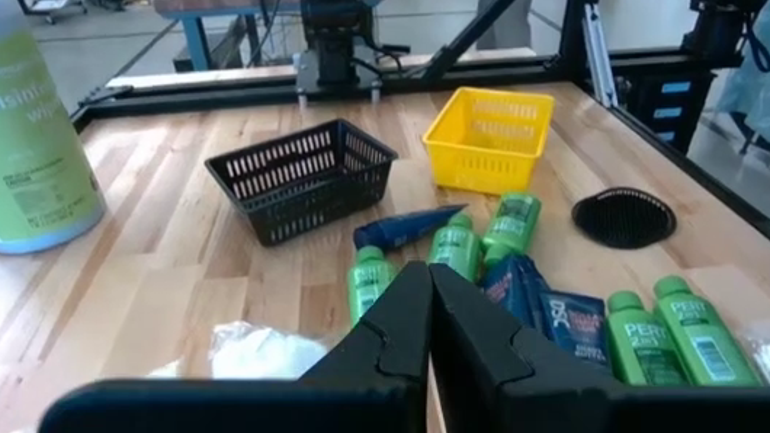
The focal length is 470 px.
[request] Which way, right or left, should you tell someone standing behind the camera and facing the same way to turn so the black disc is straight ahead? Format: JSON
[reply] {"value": "right"}
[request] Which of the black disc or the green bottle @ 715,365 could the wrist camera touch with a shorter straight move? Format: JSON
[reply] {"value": "the green bottle"}
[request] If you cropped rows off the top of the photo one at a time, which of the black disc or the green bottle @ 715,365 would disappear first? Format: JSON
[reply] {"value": "the black disc"}
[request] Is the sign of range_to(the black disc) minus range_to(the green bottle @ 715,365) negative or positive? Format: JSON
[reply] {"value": "positive"}
